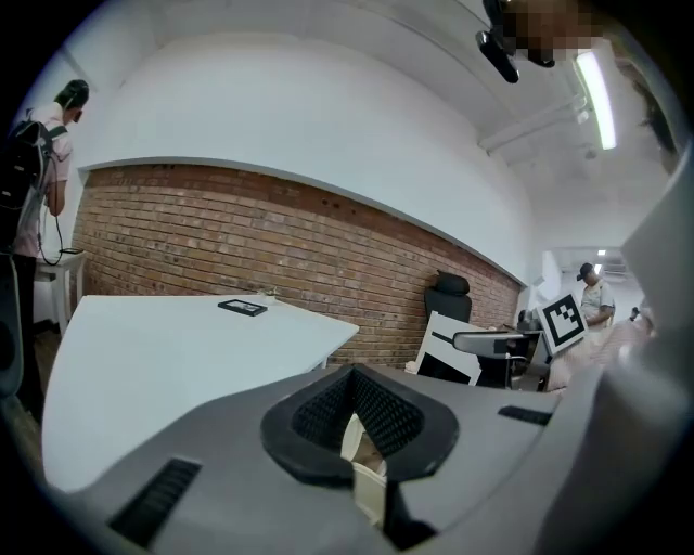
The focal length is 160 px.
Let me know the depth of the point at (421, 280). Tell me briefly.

Measured from the camera, the point at (421, 280) is 121.0 centimeters away.

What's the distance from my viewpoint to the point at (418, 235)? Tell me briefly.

The point at (418, 235) sits 117.4 centimeters from the camera.

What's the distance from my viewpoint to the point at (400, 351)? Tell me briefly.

The distance between the lens and the point at (400, 351) is 119.8 centimeters.

